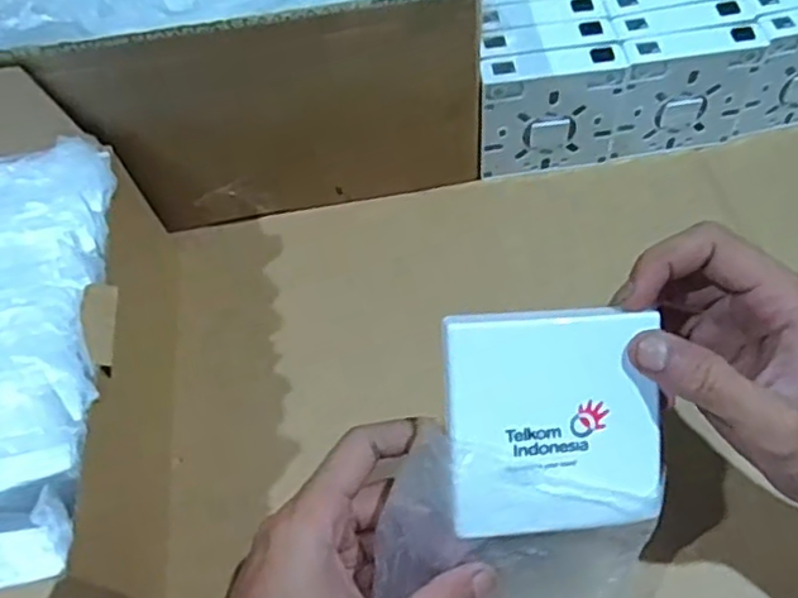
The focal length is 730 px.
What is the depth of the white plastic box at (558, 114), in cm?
45.8
